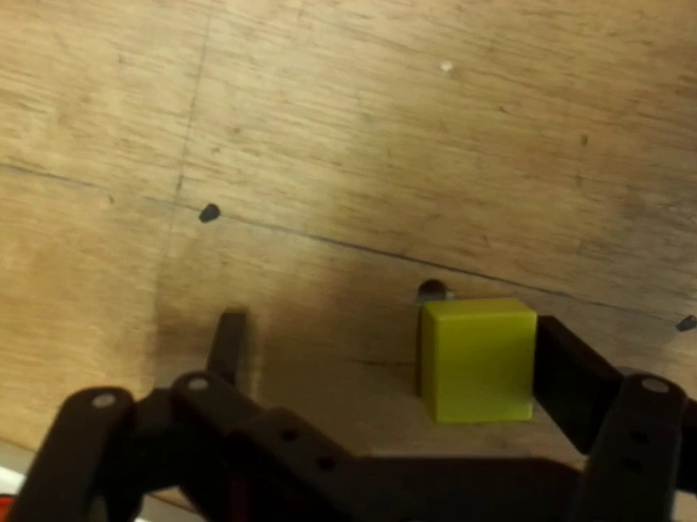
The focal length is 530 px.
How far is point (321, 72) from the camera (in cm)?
14.4
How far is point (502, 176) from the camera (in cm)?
14.9
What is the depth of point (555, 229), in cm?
15.3
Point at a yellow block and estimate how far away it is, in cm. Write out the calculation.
Location: (481, 362)
Opposite edges: (477, 299), (477, 423)
Span in pixels = 423 - 299 = 124 px
Real span ≈ 3.5 cm
Depth = focal length * real span / span in pixels = 530 * 3.5 / 124 = 15.0 cm
